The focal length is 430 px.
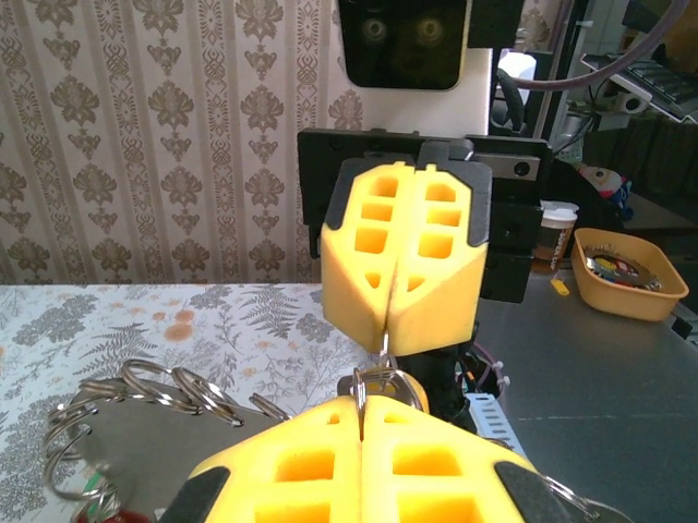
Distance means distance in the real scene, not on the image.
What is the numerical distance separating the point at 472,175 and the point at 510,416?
0.486 metres

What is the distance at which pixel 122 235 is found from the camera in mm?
762

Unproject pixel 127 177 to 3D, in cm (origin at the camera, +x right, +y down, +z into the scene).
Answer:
(-38.0, -14.4, 71.1)

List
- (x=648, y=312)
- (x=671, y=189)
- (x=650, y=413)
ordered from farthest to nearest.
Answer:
(x=671, y=189) > (x=648, y=312) > (x=650, y=413)

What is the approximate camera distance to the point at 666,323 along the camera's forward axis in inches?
28.86

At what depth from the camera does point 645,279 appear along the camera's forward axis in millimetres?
815

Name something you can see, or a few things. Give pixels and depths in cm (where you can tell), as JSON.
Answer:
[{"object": "thin metal key", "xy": [387, 341], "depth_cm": 11.3}, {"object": "keyring", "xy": [382, 381]}]

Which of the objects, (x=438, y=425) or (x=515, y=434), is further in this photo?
(x=515, y=434)

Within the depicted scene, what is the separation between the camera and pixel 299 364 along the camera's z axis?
0.596 meters

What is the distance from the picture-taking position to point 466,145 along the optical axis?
0.155m

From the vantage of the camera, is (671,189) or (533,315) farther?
(671,189)

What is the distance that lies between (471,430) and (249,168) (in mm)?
532

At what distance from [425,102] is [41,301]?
746mm

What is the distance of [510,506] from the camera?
5.5 centimetres

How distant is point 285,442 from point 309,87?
681 mm

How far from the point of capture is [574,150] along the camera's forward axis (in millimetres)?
1321

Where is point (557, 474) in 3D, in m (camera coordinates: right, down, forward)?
(0.230, 0.239, 0.472)

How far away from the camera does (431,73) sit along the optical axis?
0.146 m
